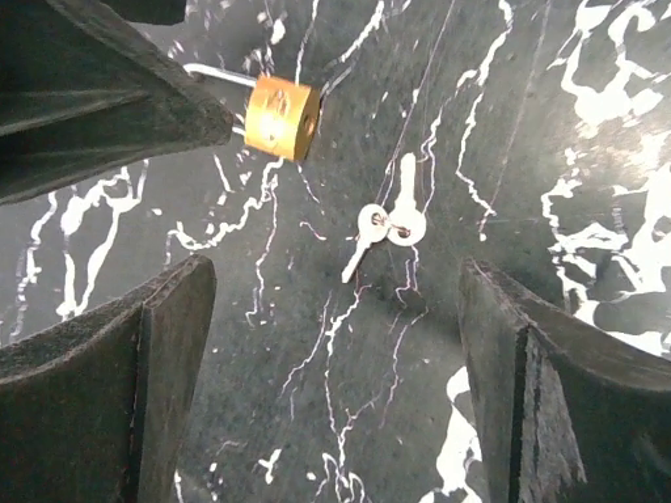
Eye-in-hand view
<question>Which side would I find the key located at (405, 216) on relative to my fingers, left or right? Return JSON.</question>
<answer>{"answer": "right"}</answer>
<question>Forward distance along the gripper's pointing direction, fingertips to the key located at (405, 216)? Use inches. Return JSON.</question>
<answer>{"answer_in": 2}</answer>
